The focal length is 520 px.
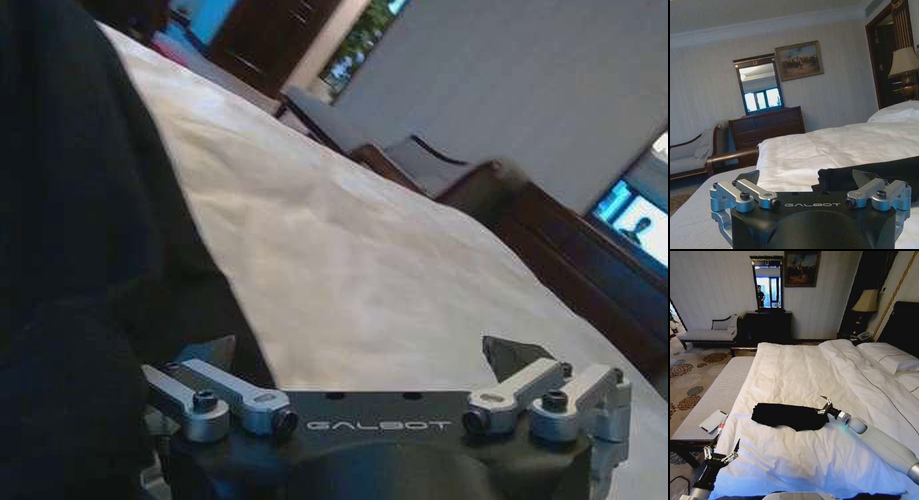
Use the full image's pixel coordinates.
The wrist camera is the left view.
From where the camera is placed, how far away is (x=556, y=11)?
11.699ft

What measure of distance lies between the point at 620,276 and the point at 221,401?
9.504 ft

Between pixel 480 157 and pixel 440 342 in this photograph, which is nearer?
pixel 440 342

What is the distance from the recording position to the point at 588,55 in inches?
133.08

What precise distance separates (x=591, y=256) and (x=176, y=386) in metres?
2.93

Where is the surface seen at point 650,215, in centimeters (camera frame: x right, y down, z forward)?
(183.0, -20.2, 299.4)

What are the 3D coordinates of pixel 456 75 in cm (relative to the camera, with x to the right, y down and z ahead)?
(94.6, -135.0, 396.4)

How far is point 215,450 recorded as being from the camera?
11.7cm

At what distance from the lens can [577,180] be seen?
3299 mm

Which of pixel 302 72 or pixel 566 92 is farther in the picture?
pixel 302 72

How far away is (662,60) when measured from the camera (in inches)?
122.48

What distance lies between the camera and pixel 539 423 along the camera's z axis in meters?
0.12

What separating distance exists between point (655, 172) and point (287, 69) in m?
3.43

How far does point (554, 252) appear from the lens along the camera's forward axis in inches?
111.64

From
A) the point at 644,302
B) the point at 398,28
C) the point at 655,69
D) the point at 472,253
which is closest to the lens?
the point at 472,253

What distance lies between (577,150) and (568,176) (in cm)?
18.2

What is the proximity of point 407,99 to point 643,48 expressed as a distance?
1681mm

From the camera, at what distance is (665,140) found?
299.2cm

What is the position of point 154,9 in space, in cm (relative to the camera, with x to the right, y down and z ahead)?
(-112.0, -150.6, 319.4)

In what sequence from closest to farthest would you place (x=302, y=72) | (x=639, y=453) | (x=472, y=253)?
(x=639, y=453)
(x=472, y=253)
(x=302, y=72)

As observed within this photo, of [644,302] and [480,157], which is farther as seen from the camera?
[480,157]

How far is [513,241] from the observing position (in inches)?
117.43

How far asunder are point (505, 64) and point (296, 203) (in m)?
3.67
